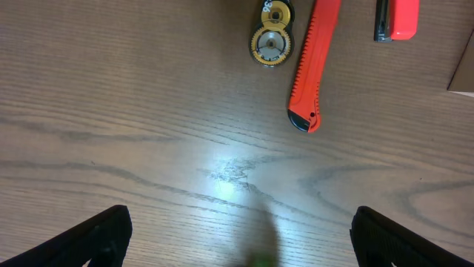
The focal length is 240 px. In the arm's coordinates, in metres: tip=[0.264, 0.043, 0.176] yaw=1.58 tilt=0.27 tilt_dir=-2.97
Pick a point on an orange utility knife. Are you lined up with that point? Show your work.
Orange utility knife: pixel (304, 107)
Where the gripper would land: (245, 132)
Offset right in the image ≈ 0.062 m
Offset up in the image ≈ 0.031 m
Image right, in the arm's axes = (cos(yaw), sin(yaw)) = (cos(1.58), sin(1.58)) = (-0.009, 1.000)
Image up, in the arm's axes = (-sin(yaw), cos(yaw)) = (-1.000, -0.009)
Move = offset right · image right + offset up · image up = 0.062 · (-0.009, 1.000) + 0.031 · (-1.000, -0.009) = (-0.032, 0.062) m
New position = tip + move = (0.264, 0.043) + (-0.032, 0.062) = (0.232, 0.105) m
Distance to move = √((-0.032)² + 0.062²) = 0.070 m
Lined up (within 0.02 m)? 0.070 ≥ 0.02, so no
